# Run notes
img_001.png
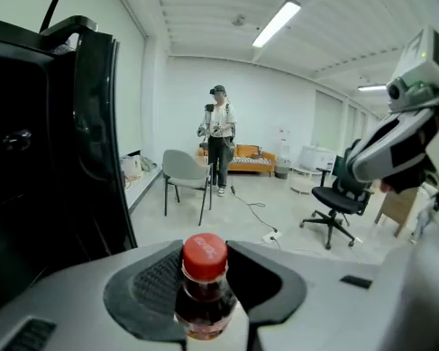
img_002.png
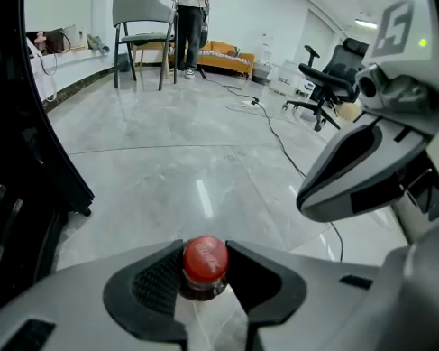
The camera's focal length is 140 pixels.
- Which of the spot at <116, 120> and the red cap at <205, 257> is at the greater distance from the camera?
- the spot at <116, 120>
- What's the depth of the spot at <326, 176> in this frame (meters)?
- ~0.11 m
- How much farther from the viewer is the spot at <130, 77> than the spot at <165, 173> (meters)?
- ~0.89 m
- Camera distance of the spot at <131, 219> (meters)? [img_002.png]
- ~0.26 m
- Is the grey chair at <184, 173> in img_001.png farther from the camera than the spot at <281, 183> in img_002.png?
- yes
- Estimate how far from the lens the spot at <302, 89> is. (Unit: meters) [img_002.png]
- ~3.54 m
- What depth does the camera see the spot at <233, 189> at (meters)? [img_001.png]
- ~2.36 m
